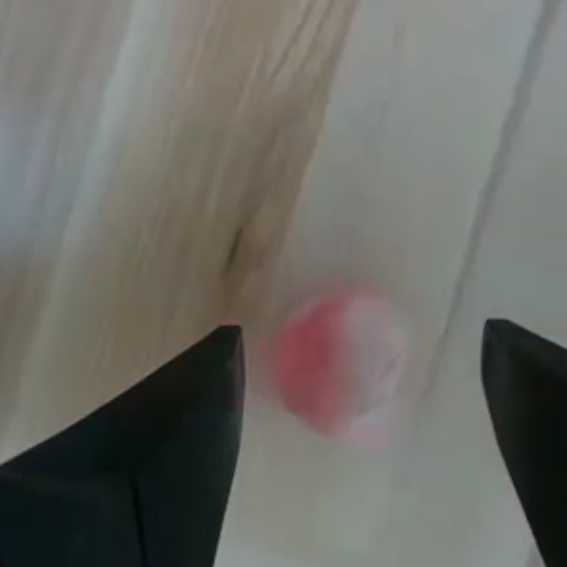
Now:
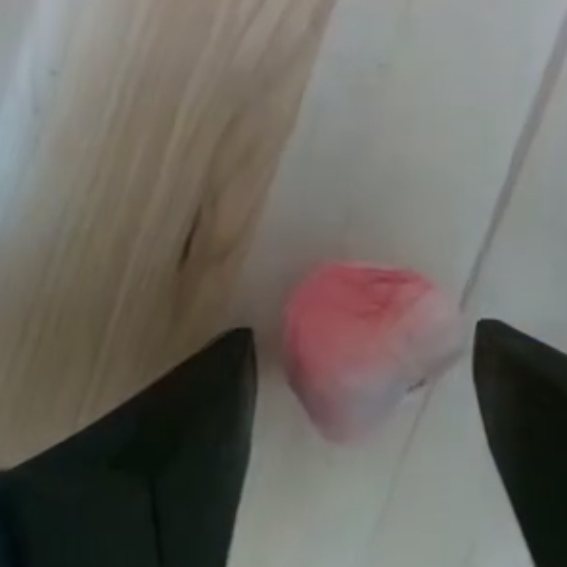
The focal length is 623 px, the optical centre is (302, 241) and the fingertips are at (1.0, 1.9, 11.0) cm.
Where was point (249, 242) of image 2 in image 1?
[281, 246]
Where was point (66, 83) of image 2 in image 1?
[136, 127]
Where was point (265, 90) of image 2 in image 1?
[289, 127]
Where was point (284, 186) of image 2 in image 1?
[307, 202]
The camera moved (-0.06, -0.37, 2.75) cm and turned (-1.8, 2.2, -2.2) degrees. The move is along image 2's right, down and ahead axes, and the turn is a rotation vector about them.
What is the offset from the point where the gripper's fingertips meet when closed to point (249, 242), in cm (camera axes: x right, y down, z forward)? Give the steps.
Match in image 1: (281, 246)
Lens distortion: small
With the camera's turn undone = (281, 246) rotated by (1.8, -2.2, 2.2) degrees = (257, 225)
Parallax in y = 225 - 242 = -17 px
Pixels from centre = 225 - 241 = -16 px
Depth = (focal length × move down - pixels from centre × move ahead) / parallax = (623 × (-0.37) - (-16) × 2.75) / (-17) = (-230.51 - (-44)) / (-17) = -186.51 / (-17) = 11.0 cm
Right of the camera = (x - centre x) × depth / focal length = (249 - 302) × 11.0 / 623 = -0.9 cm
Down from the camera = (y - centre y) × depth / focal length = (242 - 241) × 11.0 / 623 = 0.0 cm
Offset = (right, down, depth) - fingertips = (-0.9, 0.0, 11.0) - (1.0, 1.9, 11.0) = (-1.9, -1.9, 0.0) cm
If I closed now, would that point be between the fingertips? maybe
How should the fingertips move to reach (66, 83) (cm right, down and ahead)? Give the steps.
Match in image 1: (136, 127)
Lens distortion: small
With the camera's turn undone = (136, 127) rotated by (1.8, -2.2, 2.2) degrees = (114, 98)
Parallax in x = 114 - 66 = 48 px
Pixels from centre = 114 - 302 = -188 px
Depth = (focal length × move right - pixels from centre × move ahead) / parallax = (623 × (-0.06) - (-188) × 2.75) / 48 = (-37.38 - (-517)) / 48 = 479.62 / 48 = 10.0 cm
Right of the camera = (x - centre x) × depth / focal length = (66 - 302) × 10.0 / 623 = -3.8 cm
Down from the camera = (y - centre y) × depth / focal length = (83 - 241) × 10.0 / 623 = -2.5 cm
Offset = (right, down, depth) - fingertips = (-3.8, -2.5, 10.0) - (1.0, 1.9, 11.0) = (-4.8, -4.4, -1.0) cm
If I closed now, would that point be between the fingertips? no
